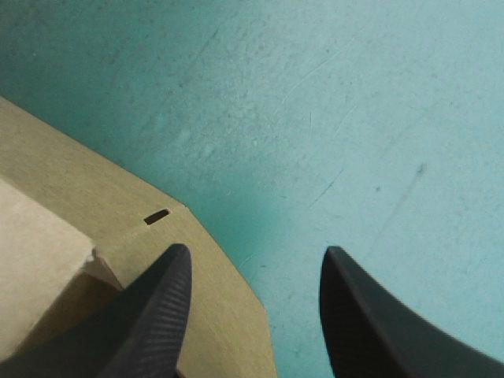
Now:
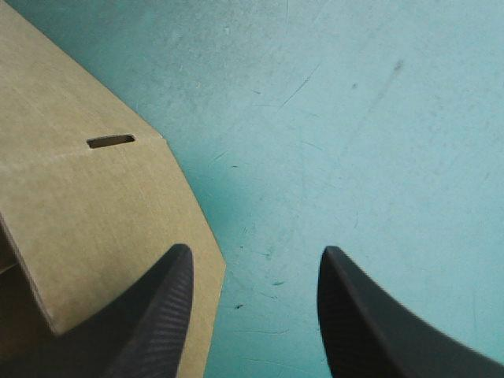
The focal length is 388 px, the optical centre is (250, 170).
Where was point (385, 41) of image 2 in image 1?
[406, 146]
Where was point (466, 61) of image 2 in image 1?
[490, 161]
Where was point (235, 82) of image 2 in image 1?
[263, 188]
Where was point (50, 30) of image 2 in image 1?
[99, 149]
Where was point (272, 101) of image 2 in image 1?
[297, 205]
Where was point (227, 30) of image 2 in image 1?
[255, 142]
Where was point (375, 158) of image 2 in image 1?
[401, 259]
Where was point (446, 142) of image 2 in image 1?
[473, 242]
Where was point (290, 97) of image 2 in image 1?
[315, 201]
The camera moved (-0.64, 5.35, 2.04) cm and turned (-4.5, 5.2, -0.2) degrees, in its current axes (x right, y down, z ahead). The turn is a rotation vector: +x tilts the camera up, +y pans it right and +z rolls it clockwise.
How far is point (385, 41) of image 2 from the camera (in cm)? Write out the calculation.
In image 1: (406, 146)
Lens distortion: small
Corrected for the turn = (406, 146) rotated by (4.5, -5.2, 0.2) degrees = (368, 117)
Shift in y = 117 − 41 = 76 px
Pixels from centre = 117 − 170 = -53 px
Depth = (focal length × move down − pixels from centre × move ahead) / shift = (388 × 5.35 − (-53) × 2.04) / 76 = (2075.8 − (-108.12)) / 76 = 2183.92 / 76 = 28.7 cm
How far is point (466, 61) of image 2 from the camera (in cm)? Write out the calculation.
In image 1: (490, 161)
Lens distortion: small
Corrected for the turn = (490, 161) rotated by (4.5, -5.2, 0.2) degrees = (445, 132)
Shift in y = 132 − 61 = 71 px
Pixels from centre = 132 − 170 = -38 px
Depth = (focal length × move down − pixels from centre × move ahead) / shift = (388 × 5.35 − (-38) × 2.04) / 71 = (2075.8 − (-77.52)) / 71 = 2153.32 / 71 = 30.3 cm
